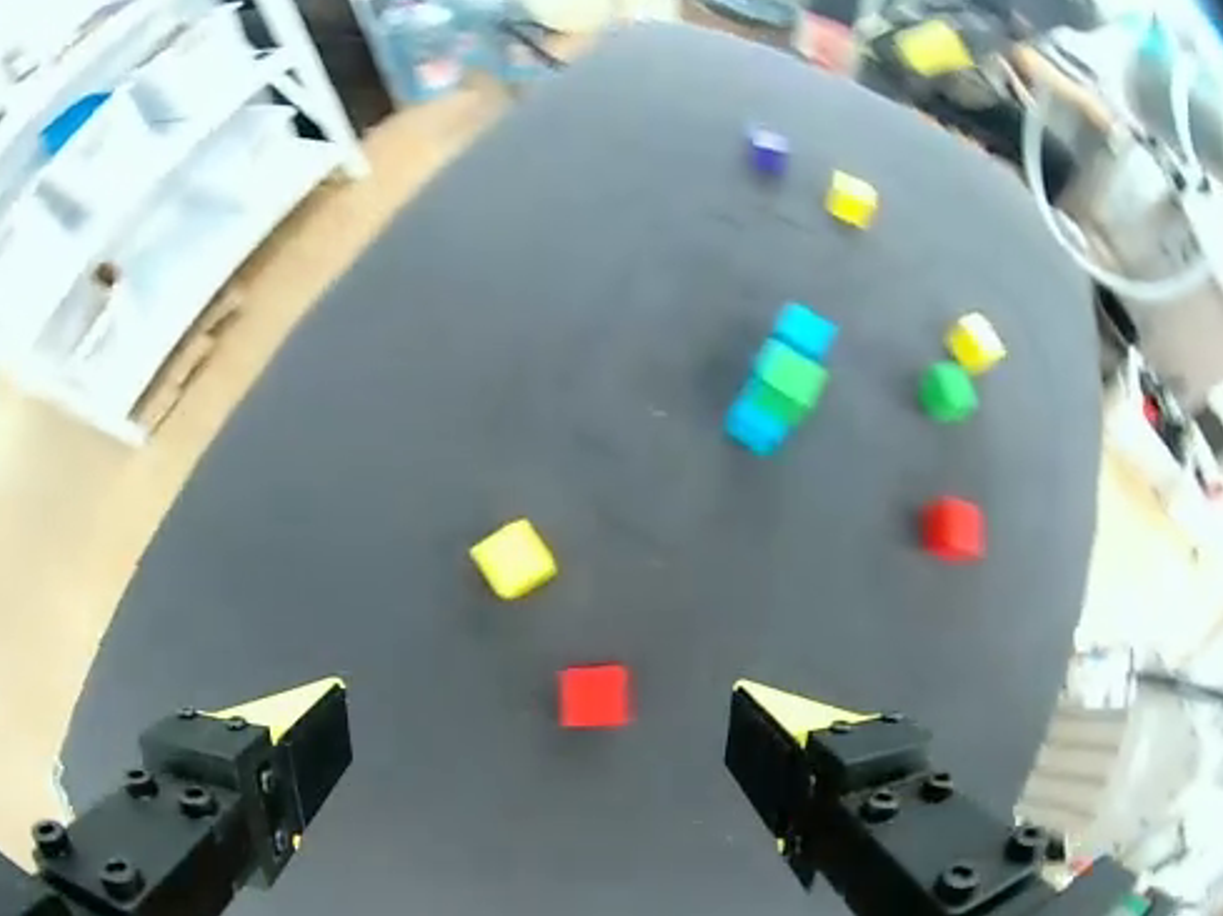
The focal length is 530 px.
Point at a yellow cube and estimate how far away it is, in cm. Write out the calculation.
Pixel: (513, 556)
Endpoints: (483, 581), (544, 541)
Apparent span = sqrt((544 - 483)^2 + (581 - 541)^2) = 73 px
Actual span: about 3.9 cm
Depth = focal length * actual span / apparent span = 530 * 3.9 / 73 = 28.3 cm
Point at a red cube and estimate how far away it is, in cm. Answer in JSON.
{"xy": [588, 692], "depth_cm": 25.5}
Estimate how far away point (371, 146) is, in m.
1.481
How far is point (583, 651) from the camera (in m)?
0.288
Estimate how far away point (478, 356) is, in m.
0.351
